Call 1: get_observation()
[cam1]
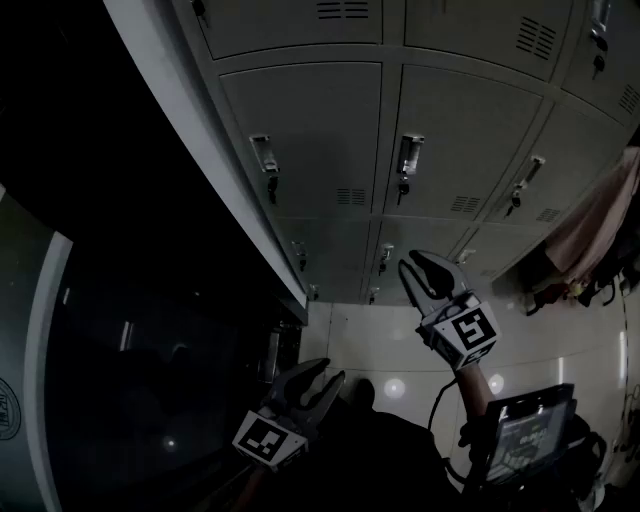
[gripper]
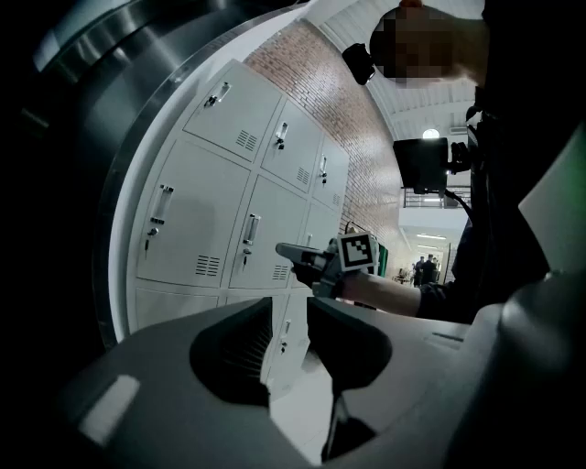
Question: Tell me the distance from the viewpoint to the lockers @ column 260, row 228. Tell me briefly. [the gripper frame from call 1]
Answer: Looks like 496 millimeters.

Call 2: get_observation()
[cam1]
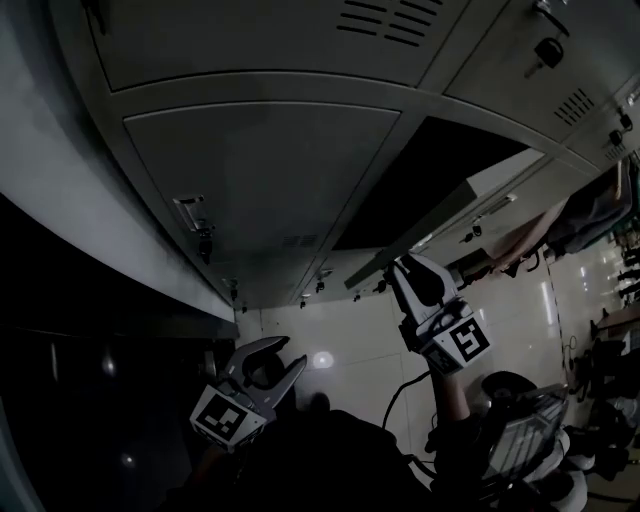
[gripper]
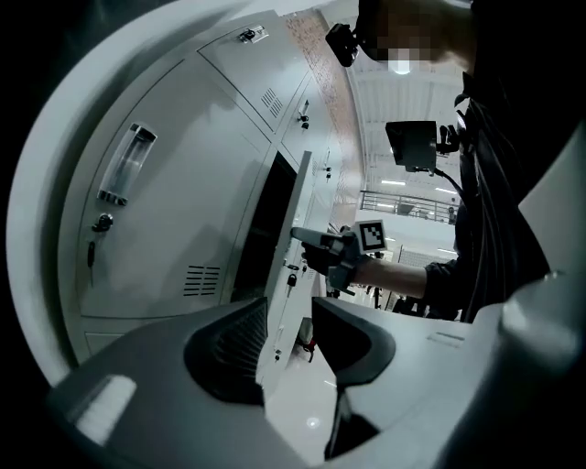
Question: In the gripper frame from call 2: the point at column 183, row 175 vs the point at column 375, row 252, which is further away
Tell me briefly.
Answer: The point at column 375, row 252.

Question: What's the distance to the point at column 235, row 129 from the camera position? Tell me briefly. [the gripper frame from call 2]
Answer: I'd estimate 231 millimeters.

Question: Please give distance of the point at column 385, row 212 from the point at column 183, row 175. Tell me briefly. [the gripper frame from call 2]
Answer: About 6195 millimeters apart.

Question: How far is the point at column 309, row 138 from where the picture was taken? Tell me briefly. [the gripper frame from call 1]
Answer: I'd say 619 millimeters.

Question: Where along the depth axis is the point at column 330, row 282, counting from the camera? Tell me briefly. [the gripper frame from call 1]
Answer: About 232 millimeters.

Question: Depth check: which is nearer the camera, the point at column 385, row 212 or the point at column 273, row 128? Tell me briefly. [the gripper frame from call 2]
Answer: The point at column 273, row 128.

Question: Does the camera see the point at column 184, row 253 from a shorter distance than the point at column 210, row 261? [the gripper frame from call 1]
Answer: yes

